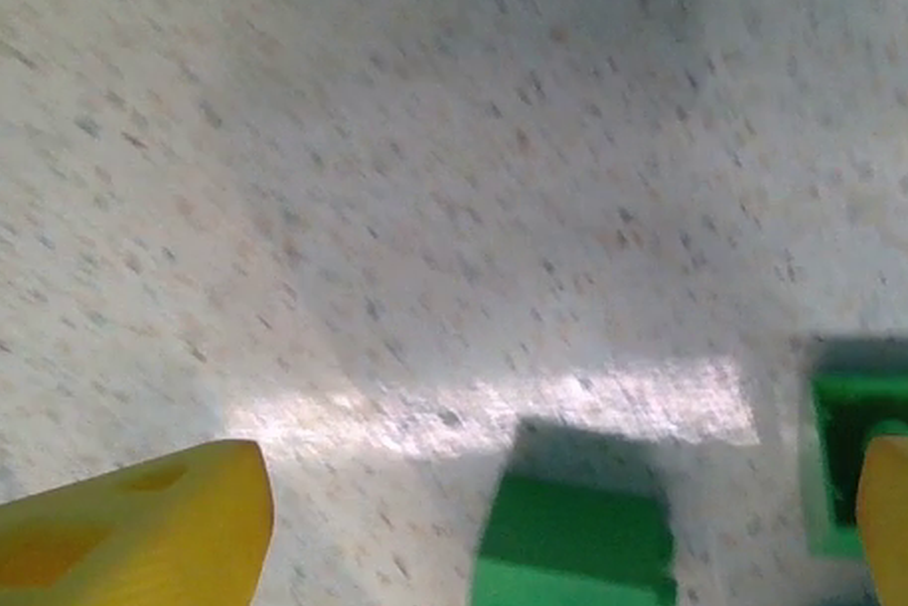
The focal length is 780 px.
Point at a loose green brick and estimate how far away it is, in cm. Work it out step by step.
Location: (575, 565)
Endpoints: (475, 561), (674, 582)
Apparent size = √((674 - 475)² + (582 - 561)²) = 200 px
Actual size ≈ 4.3 cm
Depth = focal length × actual size / apparent size = 780 × 4.3 / 200 = 16.8 cm
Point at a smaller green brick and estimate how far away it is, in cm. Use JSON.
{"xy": [843, 465], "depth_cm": 16.2}
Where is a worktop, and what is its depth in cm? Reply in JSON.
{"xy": [509, 104], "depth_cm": 17.2}
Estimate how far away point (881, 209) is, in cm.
16.7
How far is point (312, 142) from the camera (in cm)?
17.8
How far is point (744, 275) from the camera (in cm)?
17.3
